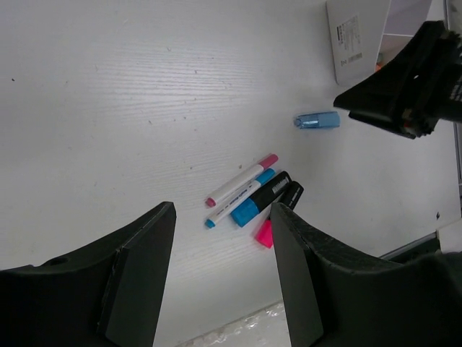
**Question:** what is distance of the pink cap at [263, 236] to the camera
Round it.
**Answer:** 16 inches

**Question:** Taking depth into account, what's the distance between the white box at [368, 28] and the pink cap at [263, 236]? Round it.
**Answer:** 13 inches

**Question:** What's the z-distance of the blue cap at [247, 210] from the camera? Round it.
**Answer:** 15 inches

